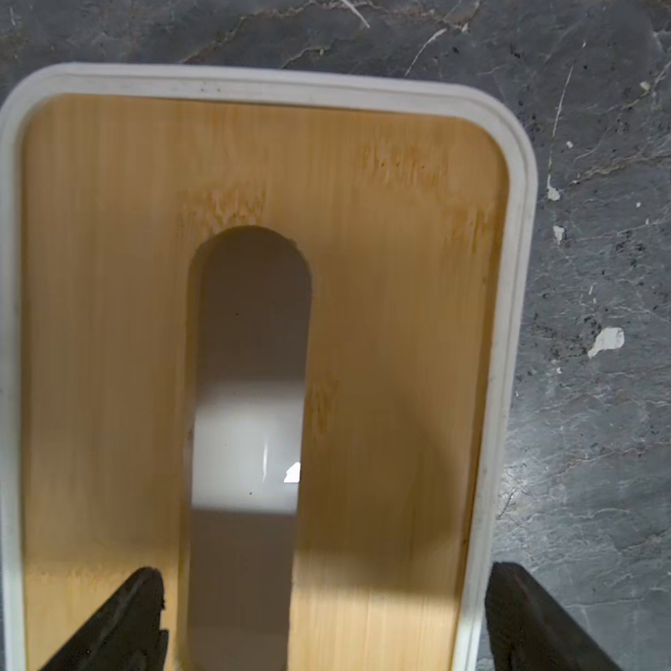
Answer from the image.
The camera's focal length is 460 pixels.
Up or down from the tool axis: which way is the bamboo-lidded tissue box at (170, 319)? You'd move up.
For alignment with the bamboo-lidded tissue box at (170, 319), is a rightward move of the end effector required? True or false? false
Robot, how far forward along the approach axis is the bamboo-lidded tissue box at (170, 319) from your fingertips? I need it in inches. Around 1 inch forward.
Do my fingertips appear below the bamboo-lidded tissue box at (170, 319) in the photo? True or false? True.
